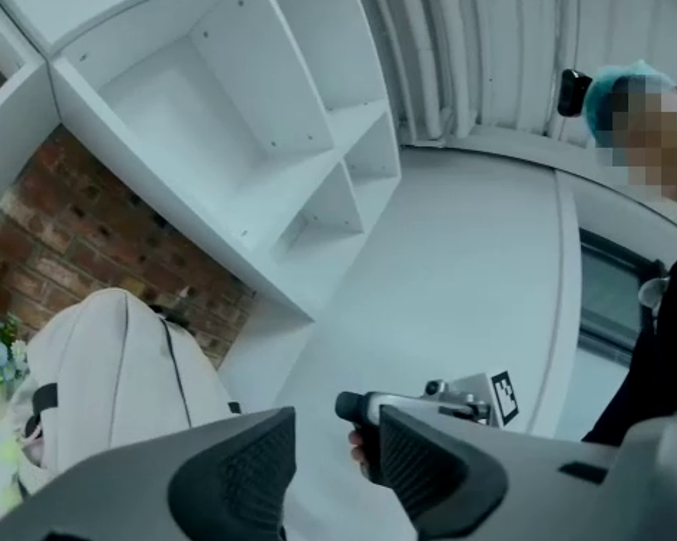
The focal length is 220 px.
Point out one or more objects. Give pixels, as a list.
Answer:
- backpack (112,366)

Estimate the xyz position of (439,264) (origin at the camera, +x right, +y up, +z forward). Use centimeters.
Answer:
(44.6, 3.3, 90.8)

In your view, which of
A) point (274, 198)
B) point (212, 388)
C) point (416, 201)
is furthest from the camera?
point (416, 201)

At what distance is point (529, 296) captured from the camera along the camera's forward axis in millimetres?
699

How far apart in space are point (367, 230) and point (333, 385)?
595mm

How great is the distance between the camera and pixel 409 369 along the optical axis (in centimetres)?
71.1

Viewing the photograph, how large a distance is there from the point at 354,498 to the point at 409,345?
607mm

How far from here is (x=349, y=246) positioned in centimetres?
67.6

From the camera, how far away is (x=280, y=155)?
54.6cm

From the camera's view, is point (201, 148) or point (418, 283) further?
point (418, 283)

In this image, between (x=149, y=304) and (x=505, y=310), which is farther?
(x=505, y=310)

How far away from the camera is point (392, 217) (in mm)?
1156

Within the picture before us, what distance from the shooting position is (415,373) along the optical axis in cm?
69.6

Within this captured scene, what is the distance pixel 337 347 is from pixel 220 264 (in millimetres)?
546

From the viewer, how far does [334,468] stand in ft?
1.919

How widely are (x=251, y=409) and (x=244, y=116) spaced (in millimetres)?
782

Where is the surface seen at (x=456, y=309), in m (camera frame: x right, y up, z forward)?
(0.466, -0.143, 0.777)

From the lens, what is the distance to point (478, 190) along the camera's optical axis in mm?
1090
